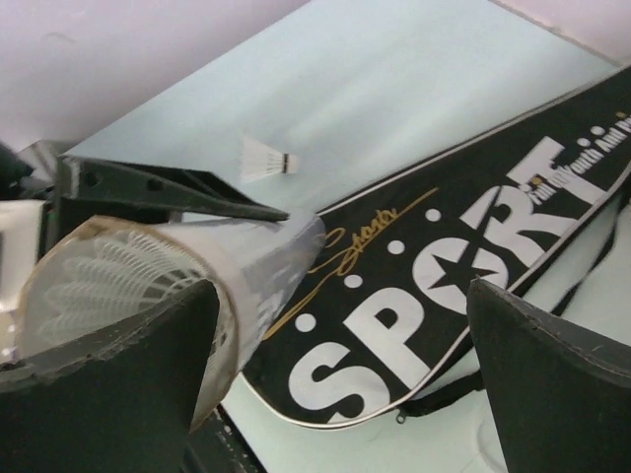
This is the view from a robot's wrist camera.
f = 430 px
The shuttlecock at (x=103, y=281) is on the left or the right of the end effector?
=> left
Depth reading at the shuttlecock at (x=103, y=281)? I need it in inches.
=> 5.2
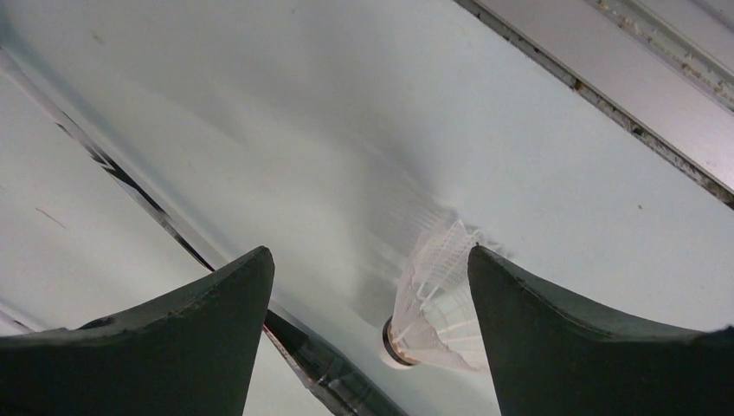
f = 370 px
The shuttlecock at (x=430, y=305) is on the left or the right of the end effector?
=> right
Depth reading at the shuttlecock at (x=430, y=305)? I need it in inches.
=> 7.2
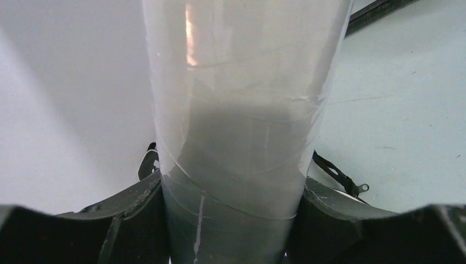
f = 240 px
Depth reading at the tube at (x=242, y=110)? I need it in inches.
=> 2.3
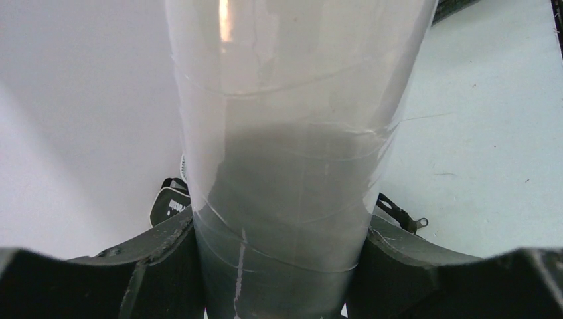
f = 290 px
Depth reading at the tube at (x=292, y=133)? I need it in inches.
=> 2.3
